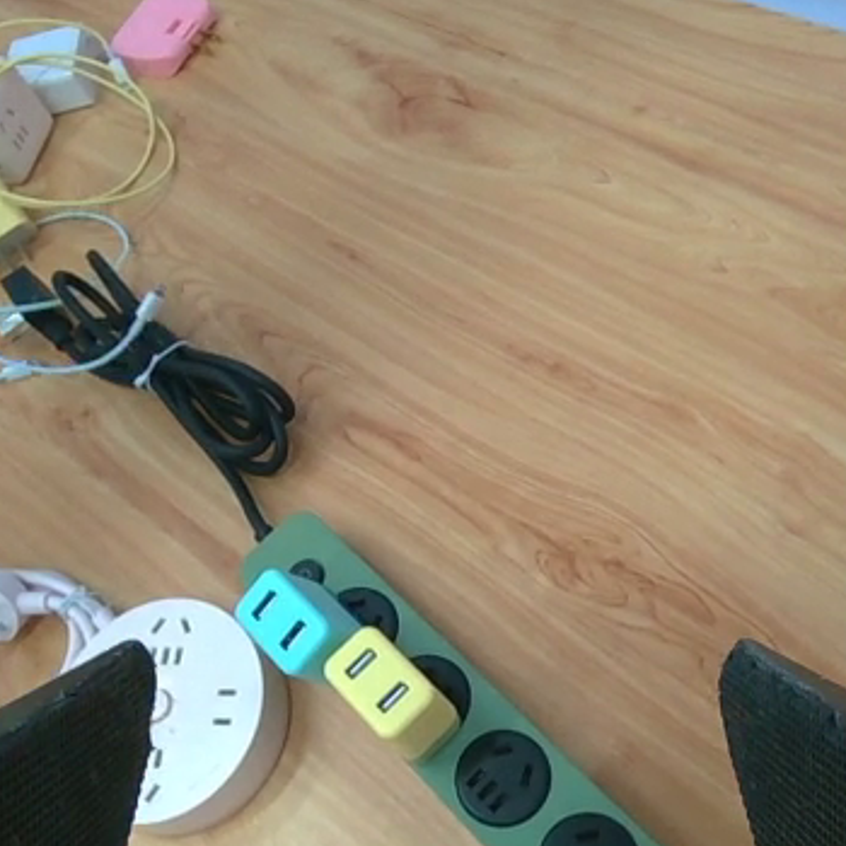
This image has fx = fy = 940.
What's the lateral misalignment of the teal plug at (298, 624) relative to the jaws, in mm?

left by 54 mm

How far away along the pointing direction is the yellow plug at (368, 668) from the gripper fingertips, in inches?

about 4.1 in

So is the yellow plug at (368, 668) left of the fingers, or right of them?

left

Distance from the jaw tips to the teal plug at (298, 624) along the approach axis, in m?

about 0.123 m

